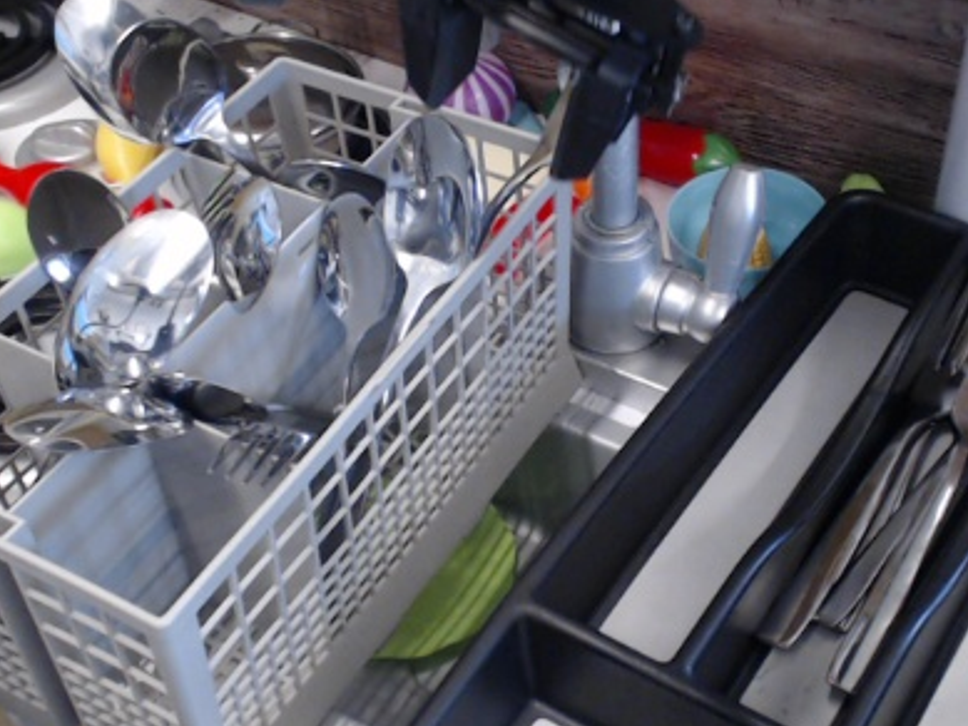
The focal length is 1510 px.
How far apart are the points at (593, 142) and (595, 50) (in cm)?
2.9
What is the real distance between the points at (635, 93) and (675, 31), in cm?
2.7
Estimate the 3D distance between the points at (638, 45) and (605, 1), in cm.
1.6
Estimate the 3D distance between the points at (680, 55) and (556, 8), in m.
0.04
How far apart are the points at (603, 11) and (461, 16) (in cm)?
7.2
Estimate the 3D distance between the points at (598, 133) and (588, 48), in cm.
2.5
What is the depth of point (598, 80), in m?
0.43
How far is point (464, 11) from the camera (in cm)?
47.5
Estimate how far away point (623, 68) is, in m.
0.43
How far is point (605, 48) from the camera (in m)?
0.44
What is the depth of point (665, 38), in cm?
42.0
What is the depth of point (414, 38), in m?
0.46
